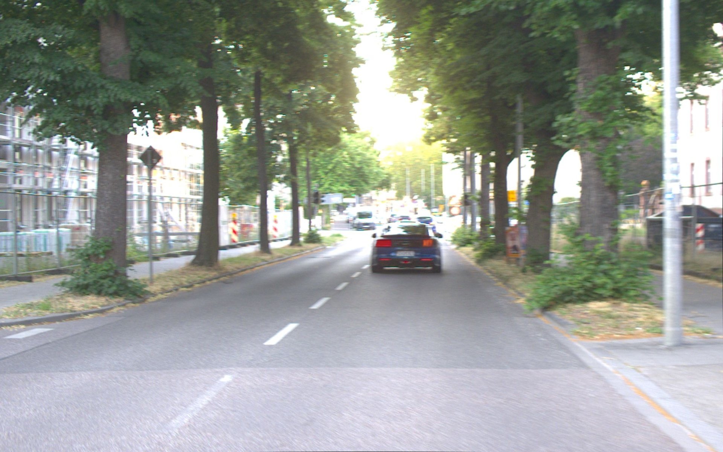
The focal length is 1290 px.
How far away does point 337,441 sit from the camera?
8.31 metres

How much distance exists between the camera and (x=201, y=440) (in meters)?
8.51

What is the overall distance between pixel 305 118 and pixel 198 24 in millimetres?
31909

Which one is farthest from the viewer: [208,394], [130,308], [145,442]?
[130,308]

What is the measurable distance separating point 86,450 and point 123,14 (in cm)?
1606

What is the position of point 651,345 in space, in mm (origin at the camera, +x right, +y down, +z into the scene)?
(3218, 1362, 14196)

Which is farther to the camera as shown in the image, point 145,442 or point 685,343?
point 685,343

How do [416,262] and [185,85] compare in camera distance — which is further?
[416,262]

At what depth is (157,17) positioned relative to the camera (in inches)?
1010

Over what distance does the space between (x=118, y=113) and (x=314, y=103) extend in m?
34.5

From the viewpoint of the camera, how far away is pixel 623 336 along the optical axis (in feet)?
48.3

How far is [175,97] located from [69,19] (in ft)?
8.66

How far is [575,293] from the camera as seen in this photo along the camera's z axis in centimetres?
1827

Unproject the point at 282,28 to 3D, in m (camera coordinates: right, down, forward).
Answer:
(-2.25, -5.66, 38.06)

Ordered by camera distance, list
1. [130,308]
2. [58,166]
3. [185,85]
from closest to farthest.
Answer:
1. [130,308]
2. [185,85]
3. [58,166]

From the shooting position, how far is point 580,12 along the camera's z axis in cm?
1773

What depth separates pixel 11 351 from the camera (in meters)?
14.8

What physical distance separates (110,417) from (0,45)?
1465cm

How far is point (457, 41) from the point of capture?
42.8 metres

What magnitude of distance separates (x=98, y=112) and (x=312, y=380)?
13.3 m

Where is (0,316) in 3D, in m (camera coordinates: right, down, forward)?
(-5.23, 1.39, 18.84)

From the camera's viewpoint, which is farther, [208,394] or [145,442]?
[208,394]

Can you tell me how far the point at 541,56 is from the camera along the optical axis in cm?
2838
